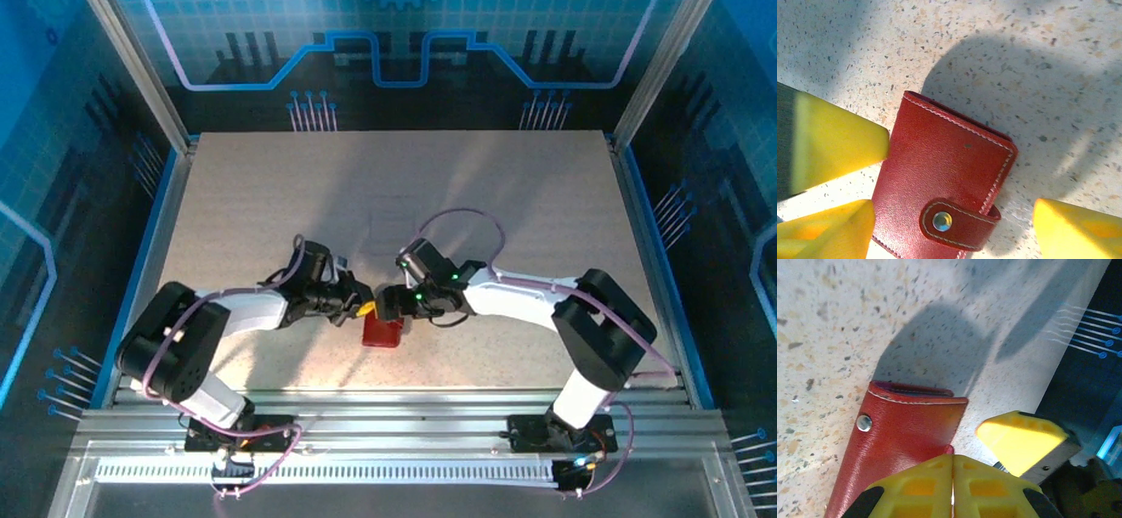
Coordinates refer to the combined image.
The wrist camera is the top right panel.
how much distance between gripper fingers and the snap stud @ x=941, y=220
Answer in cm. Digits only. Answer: 2.0
